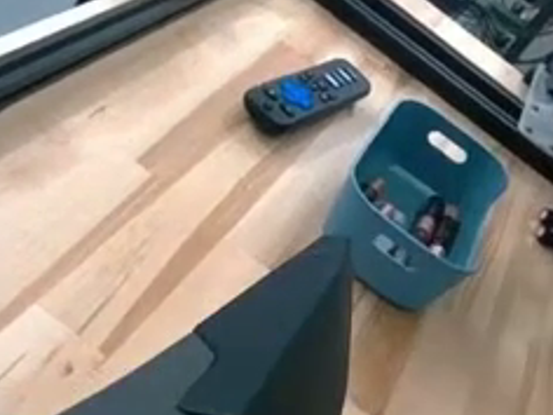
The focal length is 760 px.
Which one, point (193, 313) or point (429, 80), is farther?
point (429, 80)

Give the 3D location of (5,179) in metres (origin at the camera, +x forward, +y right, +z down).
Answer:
(0.425, -0.138, -0.016)

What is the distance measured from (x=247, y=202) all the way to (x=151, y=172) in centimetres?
6.2

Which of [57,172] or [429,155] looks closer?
[57,172]

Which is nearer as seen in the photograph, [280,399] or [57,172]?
[280,399]

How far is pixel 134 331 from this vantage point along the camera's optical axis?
39.9 cm

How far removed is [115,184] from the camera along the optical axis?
45.7 cm

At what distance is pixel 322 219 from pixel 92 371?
0.195m

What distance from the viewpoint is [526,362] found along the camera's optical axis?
0.518 metres

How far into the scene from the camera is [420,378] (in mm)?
463

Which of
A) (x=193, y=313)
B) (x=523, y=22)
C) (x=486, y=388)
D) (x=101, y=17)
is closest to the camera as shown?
(x=193, y=313)

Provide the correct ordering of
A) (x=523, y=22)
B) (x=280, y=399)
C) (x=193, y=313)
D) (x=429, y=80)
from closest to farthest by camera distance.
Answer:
(x=280, y=399) → (x=193, y=313) → (x=429, y=80) → (x=523, y=22)

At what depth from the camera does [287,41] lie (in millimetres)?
653

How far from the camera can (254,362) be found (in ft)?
0.231

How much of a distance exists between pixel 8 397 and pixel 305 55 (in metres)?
0.390

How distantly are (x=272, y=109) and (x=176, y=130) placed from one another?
0.240 ft

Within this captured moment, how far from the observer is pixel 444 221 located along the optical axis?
55.5cm

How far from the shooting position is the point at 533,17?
10.015 ft

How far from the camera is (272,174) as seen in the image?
0.527 metres

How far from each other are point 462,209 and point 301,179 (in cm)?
12.9

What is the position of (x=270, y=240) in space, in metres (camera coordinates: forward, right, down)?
(0.484, -0.002, 0.020)

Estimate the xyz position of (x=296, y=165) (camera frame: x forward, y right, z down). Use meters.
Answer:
(0.546, 0.016, -0.030)

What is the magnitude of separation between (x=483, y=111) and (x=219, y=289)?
0.384 metres
